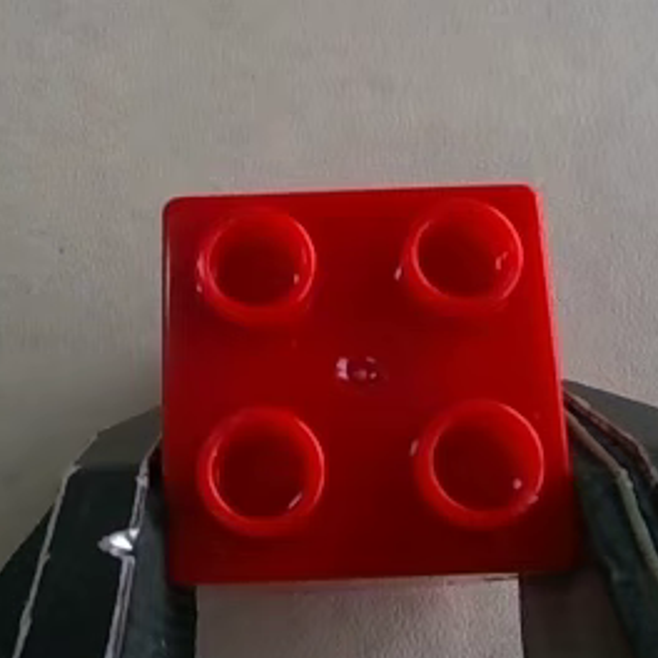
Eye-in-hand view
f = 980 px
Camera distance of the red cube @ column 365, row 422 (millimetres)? 77 mm, roughly.
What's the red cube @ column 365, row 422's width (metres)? 0.031 m wide.
